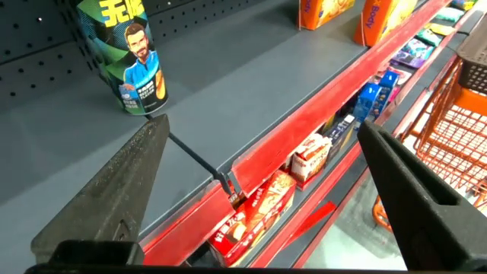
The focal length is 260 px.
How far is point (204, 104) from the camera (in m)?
0.341
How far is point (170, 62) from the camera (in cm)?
41.3
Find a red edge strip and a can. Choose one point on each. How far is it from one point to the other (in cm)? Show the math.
Red edge strip: at (176, 243), depth ≈ 23.8 cm
Can: at (114, 22), depth ≈ 24.7 cm
Offset across the image ≈ 21.9 cm
Depth offset = 24.7 − 23.8 = 0.9 cm
Total distance = √(offset across the image² + depth offset²) = √(21.9² + 0.9²) = 21.9 cm
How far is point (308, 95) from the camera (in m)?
0.351
